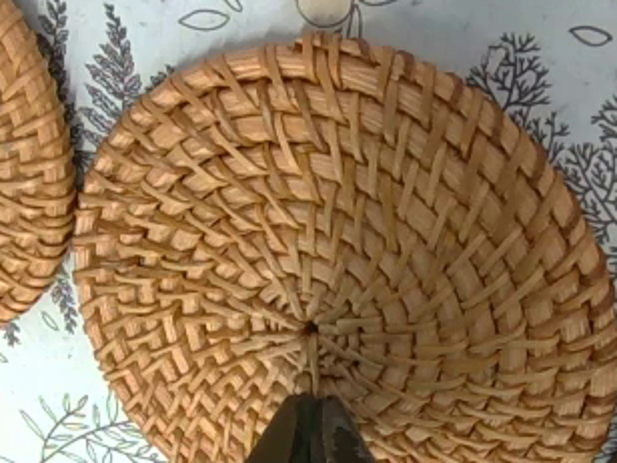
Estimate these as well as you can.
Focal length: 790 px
what is distance of the spot at column 543, row 79 to the camera 118 mm
i need the depth for the spot at column 545, row 307 125 mm
Depth to the spot at column 255, row 361, please. 152 mm
If I drew a straight line from the spot at column 559, row 451 to the spot at column 543, row 79, how long would it be? 63 mm
Tell me the distance between the camera and the spot at column 319, row 403. 133 mm
Checking: how far is the spot at column 389, row 323 from my camera right now? 137 mm
